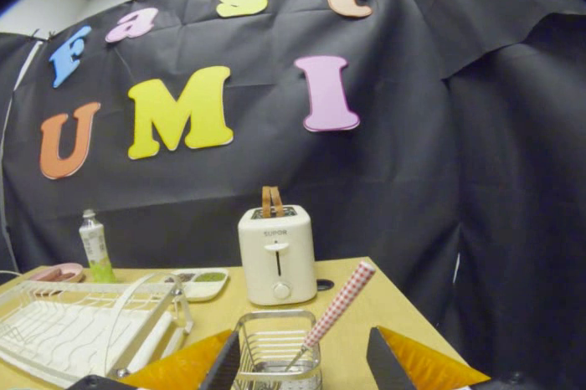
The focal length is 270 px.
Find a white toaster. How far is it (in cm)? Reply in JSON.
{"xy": [277, 236], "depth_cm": 41.4}
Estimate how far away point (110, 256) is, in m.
0.71
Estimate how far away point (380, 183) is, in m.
0.77
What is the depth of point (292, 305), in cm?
44.2
